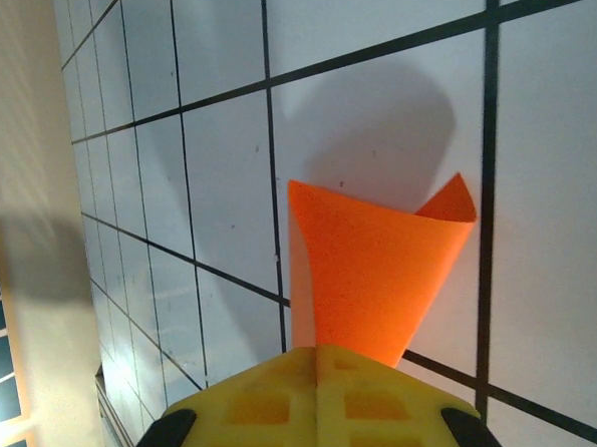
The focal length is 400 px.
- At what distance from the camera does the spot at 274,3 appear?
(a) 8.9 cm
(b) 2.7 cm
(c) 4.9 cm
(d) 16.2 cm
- (d) 16.2 cm
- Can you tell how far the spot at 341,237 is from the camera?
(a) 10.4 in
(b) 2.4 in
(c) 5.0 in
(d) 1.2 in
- (c) 5.0 in
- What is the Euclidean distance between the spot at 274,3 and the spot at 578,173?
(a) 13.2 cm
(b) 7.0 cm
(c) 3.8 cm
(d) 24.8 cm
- (a) 13.2 cm
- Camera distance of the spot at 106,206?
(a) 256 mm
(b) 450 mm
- (b) 450 mm
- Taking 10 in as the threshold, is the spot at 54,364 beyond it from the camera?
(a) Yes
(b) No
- (a) Yes
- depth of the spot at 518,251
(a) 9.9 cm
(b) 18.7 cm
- (a) 9.9 cm
